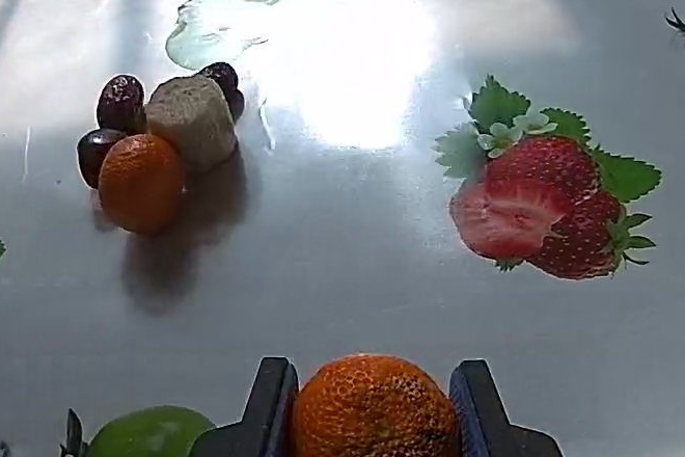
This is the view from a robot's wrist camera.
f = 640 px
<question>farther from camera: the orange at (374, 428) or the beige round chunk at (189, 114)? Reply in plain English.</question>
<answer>In this photo, of the orange at (374, 428) and the beige round chunk at (189, 114), the more distant one is the beige round chunk.</answer>
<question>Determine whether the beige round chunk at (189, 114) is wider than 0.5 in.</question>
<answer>yep</answer>
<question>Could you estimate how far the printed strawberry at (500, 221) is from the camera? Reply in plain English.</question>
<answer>The z-distance from the camera to the printed strawberry at (500, 221) is 8.0 in.</answer>
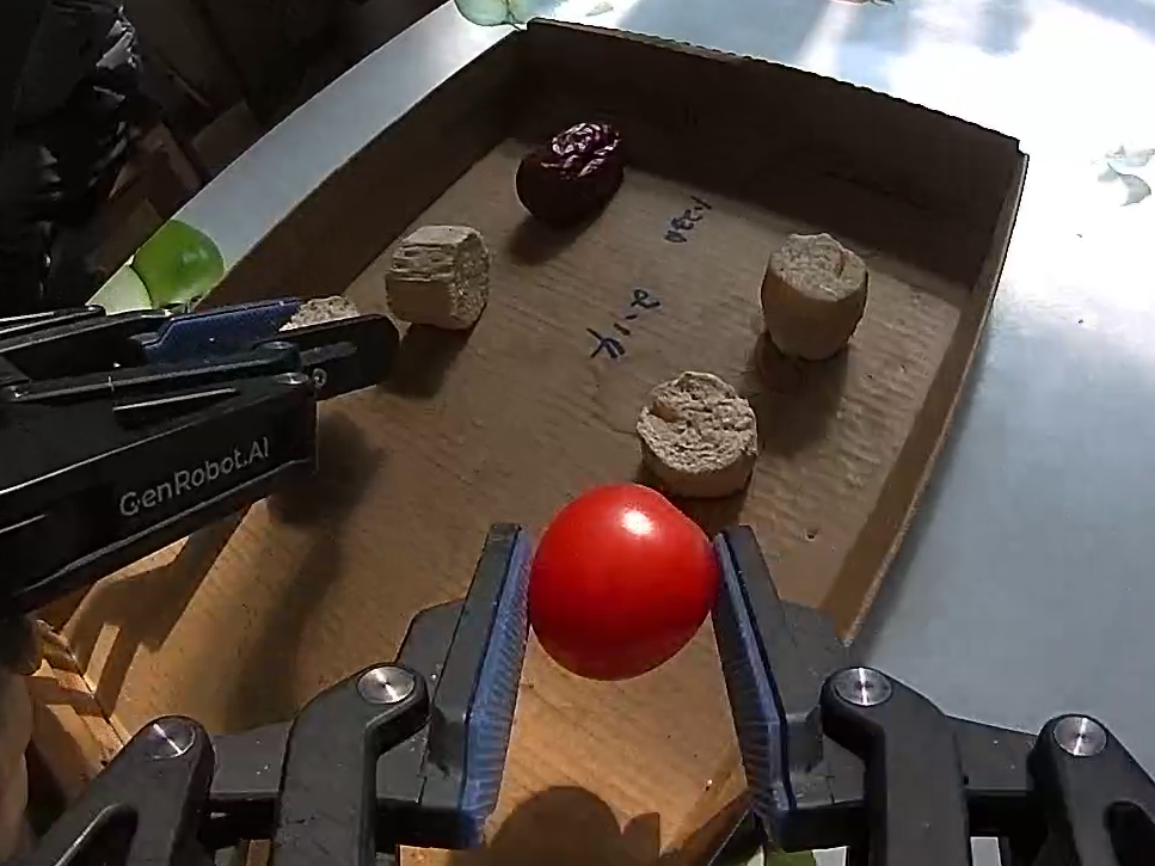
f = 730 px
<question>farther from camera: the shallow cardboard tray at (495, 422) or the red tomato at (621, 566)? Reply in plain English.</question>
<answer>In this photo, of the shallow cardboard tray at (495, 422) and the red tomato at (621, 566), the more distant one is the shallow cardboard tray.</answer>
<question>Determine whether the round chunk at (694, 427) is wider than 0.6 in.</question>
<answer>yep</answer>
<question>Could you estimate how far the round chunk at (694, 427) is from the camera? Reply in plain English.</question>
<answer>The z-distance from the camera to the round chunk at (694, 427) is 6.6 in.</answer>
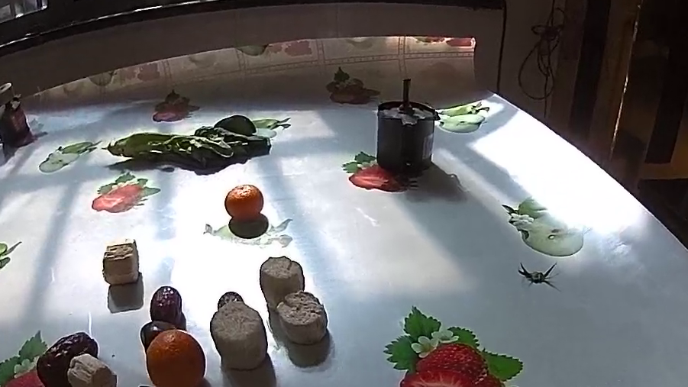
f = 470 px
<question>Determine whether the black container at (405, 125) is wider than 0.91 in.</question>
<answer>yep</answer>
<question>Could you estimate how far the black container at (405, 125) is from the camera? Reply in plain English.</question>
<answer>The z-distance from the camera to the black container at (405, 125) is 17.0 in.</answer>
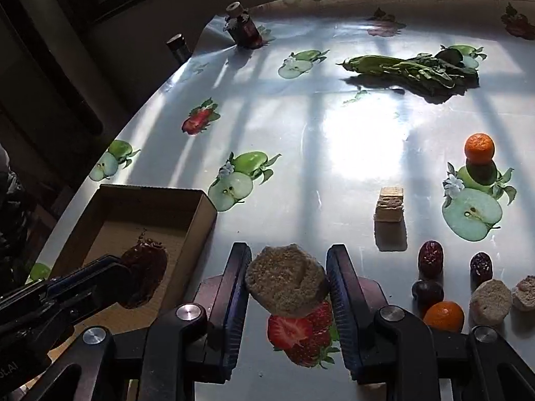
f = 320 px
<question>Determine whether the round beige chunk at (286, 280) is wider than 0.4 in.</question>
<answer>yep</answer>
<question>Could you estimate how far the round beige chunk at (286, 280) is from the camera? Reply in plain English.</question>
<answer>The z-distance from the camera to the round beige chunk at (286, 280) is 4.0 in.</answer>
